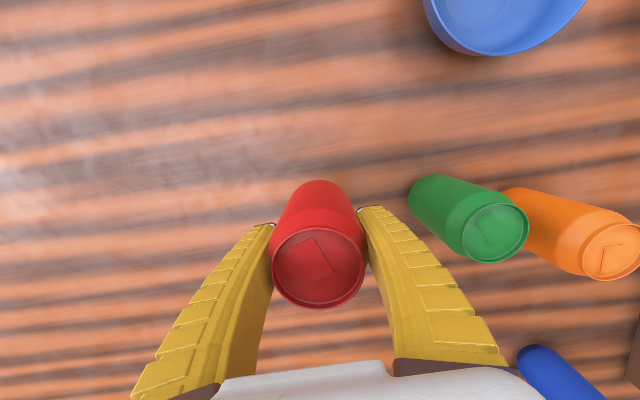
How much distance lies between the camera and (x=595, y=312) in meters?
0.324

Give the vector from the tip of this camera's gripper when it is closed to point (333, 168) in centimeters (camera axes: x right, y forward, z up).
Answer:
(1.6, 10.0, 6.3)

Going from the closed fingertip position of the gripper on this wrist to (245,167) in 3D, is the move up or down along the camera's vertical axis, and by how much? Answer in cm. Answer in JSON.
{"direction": "up", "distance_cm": 6.4}

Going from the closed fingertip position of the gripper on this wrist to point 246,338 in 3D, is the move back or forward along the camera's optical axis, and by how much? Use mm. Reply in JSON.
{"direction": "back", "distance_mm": 82}

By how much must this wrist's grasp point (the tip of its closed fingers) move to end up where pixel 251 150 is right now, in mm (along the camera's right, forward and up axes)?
(-79, 95, 83)

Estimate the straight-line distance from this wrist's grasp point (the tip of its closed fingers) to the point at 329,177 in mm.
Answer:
116

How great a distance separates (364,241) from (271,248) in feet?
0.171

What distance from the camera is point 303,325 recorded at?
0.331 metres

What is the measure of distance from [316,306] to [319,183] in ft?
0.314

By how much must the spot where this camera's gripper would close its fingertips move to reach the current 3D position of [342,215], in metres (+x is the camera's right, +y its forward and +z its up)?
(0.013, -0.041, 0.017)

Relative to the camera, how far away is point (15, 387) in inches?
14.48

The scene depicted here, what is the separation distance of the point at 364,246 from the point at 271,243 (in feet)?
0.171

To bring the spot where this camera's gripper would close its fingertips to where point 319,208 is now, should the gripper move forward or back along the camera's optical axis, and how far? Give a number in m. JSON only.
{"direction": "back", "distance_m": 0.041}

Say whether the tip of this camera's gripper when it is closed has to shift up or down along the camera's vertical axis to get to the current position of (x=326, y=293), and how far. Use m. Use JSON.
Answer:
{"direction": "down", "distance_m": 0.027}

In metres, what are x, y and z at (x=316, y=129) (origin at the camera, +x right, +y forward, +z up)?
(-0.004, 0.255, 0.079)

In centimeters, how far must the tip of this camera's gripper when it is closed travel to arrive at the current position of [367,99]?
16.5

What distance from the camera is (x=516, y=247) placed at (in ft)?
0.577

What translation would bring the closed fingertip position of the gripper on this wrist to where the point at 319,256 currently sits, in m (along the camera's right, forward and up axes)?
(0.000, -0.048, -0.004)

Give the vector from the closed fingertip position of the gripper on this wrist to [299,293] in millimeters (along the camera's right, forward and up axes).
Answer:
(-11, -41, -27)

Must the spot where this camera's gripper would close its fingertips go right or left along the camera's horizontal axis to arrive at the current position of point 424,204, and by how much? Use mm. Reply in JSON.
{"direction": "right", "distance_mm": 104}
